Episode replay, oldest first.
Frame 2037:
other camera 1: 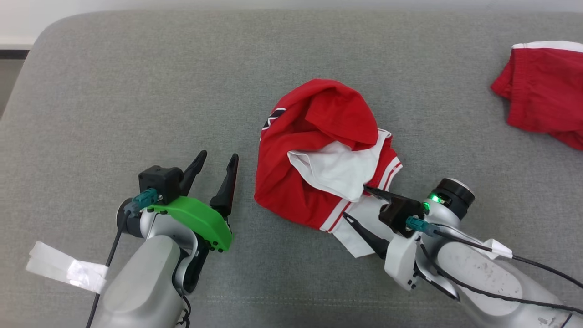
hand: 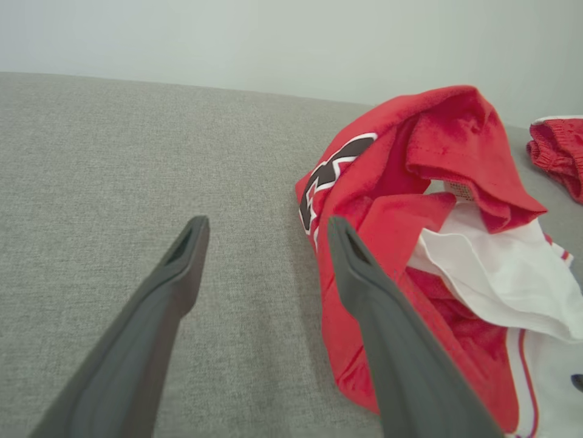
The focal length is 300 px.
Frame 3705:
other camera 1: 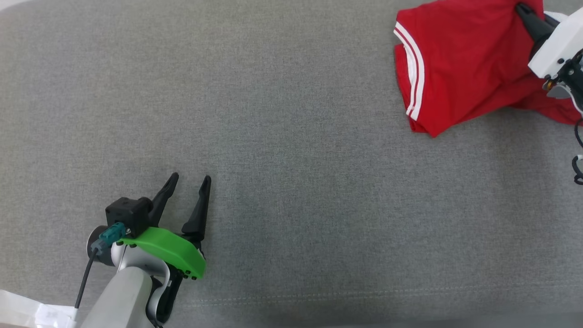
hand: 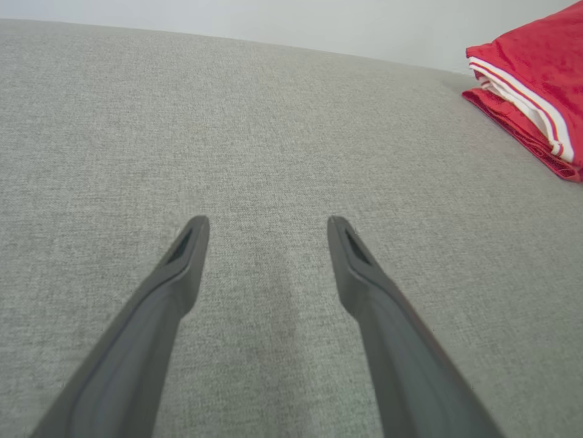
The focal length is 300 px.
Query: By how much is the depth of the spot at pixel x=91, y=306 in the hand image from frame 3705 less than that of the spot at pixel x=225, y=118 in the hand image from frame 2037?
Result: 6.9 in
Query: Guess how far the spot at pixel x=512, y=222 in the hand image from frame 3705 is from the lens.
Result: ~8.3 in
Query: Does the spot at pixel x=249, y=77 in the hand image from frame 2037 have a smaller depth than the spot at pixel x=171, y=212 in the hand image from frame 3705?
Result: No
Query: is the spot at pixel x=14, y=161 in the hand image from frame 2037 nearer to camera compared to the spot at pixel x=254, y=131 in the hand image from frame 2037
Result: Yes
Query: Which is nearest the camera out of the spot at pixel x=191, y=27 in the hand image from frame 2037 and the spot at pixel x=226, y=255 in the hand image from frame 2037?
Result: The spot at pixel x=226, y=255 in the hand image from frame 2037
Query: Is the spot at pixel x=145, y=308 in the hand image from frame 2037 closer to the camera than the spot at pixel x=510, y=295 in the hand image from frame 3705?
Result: Yes
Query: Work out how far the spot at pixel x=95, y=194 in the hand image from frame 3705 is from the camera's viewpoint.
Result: ~5.1 in
